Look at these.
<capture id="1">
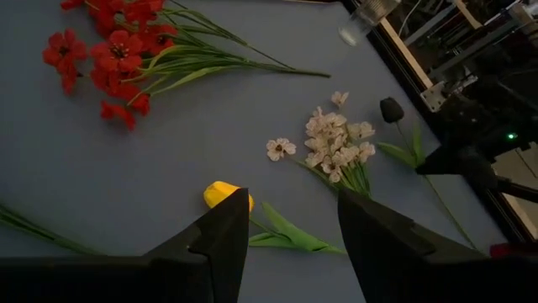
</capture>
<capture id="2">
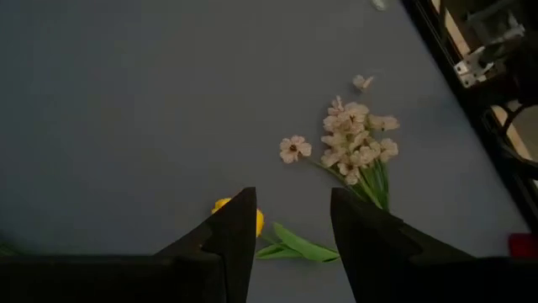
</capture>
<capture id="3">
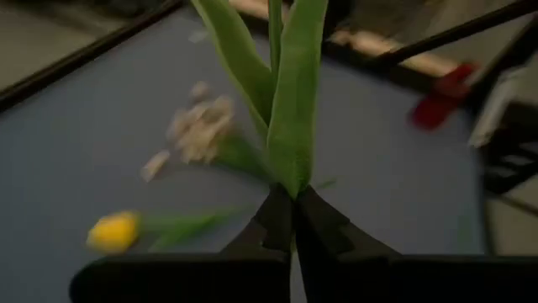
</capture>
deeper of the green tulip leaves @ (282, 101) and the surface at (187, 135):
The surface at (187, 135)
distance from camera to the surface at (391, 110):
544 mm
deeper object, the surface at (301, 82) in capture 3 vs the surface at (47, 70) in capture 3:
The surface at (47, 70) in capture 3
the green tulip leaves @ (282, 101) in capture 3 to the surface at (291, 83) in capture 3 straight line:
7 mm
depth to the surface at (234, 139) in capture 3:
403 mm
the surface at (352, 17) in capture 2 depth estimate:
439 mm
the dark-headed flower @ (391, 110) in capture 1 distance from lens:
463 mm
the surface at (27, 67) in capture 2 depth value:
209 mm
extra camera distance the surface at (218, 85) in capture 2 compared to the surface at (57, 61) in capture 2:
66 mm
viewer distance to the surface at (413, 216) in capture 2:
380 mm
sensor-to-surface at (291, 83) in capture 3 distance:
101 mm
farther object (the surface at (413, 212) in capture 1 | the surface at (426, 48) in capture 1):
The surface at (426, 48) in capture 1
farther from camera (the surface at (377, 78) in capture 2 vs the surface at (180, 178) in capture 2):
The surface at (377, 78) in capture 2
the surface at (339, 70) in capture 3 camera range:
609 mm
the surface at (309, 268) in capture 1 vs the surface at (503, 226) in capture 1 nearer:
The surface at (309, 268) in capture 1
